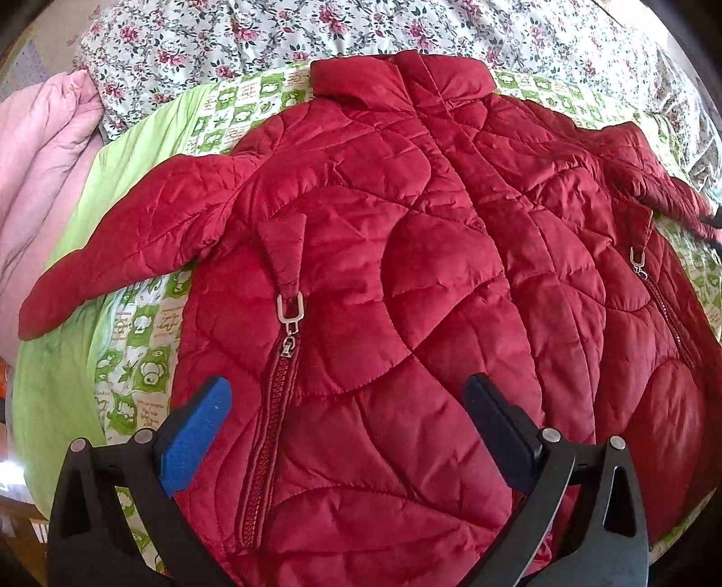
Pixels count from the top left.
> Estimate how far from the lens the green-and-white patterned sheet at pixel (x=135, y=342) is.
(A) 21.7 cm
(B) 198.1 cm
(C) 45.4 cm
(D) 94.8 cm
A
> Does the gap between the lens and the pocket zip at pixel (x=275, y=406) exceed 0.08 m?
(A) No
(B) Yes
B
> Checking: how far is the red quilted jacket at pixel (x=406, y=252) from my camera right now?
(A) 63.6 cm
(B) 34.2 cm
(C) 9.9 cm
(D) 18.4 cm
D
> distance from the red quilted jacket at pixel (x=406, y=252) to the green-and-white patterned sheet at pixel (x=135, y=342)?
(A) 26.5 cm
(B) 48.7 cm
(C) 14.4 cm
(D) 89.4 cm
A
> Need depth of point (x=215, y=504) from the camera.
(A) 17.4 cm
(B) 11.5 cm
B
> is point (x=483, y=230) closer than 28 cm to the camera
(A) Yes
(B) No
A
